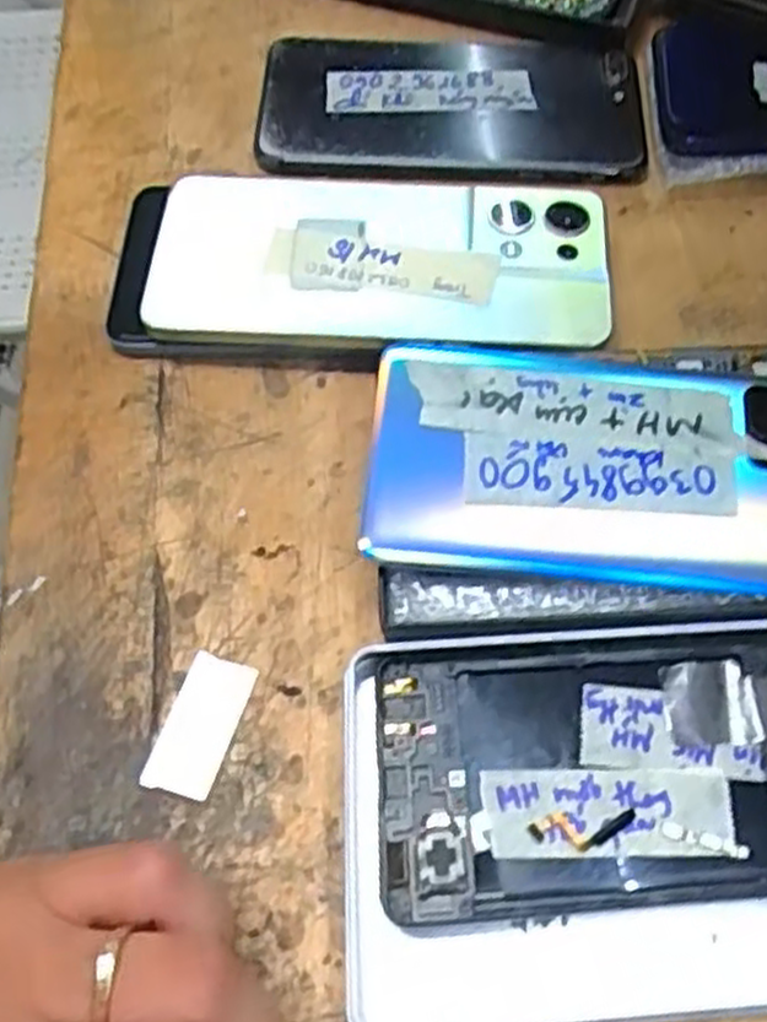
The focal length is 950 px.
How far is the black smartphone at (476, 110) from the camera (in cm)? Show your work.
Edges: (260, 105), (643, 115)
True size across the line of sight ≈ 15.2 cm
Apparent size = √((643 - 260)² + (115 - 105)²) = 383 px
Depth = focal length · true size / apparent size = 950 · 15.2 / 383 = 37.7 cm
